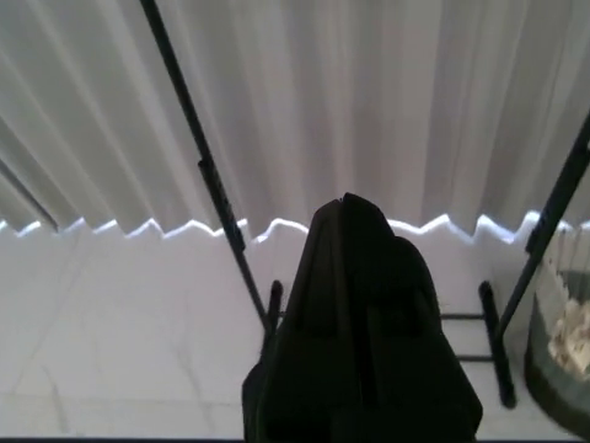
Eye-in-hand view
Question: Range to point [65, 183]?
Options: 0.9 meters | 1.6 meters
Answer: 1.6 meters

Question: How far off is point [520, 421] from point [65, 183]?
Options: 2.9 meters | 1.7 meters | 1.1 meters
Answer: 1.7 meters

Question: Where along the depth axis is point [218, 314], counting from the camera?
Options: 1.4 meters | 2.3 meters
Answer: 1.4 meters

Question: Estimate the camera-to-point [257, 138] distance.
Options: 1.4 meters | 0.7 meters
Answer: 1.4 meters

